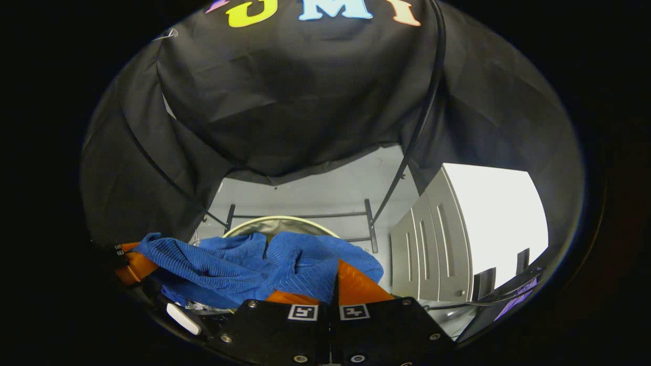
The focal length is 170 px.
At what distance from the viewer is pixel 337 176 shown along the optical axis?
3.518 feet

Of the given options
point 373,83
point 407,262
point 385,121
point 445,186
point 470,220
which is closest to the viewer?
point 470,220

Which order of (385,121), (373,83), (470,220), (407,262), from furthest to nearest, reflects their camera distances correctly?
(385,121) > (373,83) > (407,262) > (470,220)

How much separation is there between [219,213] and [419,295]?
1104 mm

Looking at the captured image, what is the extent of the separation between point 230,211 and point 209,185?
0.814 feet

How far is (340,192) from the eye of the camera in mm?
998

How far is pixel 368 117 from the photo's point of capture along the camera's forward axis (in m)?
0.895

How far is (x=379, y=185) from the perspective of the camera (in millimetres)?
1025

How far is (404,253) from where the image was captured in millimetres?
562

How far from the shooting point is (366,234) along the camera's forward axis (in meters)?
0.831

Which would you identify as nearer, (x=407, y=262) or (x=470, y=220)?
(x=470, y=220)

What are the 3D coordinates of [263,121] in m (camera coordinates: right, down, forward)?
(-0.318, -0.357, 0.768)

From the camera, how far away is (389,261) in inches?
28.58

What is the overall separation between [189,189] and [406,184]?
1348 millimetres

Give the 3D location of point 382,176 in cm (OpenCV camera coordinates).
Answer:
(37.5, -4.9, 106.5)

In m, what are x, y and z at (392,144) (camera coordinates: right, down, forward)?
(0.507, -0.336, 1.192)

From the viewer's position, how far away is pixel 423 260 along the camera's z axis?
399 millimetres

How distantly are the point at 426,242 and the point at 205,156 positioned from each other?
118.2 centimetres

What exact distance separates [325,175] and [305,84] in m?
0.631

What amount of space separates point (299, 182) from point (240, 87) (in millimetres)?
713

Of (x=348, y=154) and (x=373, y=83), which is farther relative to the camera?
(x=348, y=154)

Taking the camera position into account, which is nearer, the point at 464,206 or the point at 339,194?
the point at 464,206

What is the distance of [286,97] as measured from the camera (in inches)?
27.46
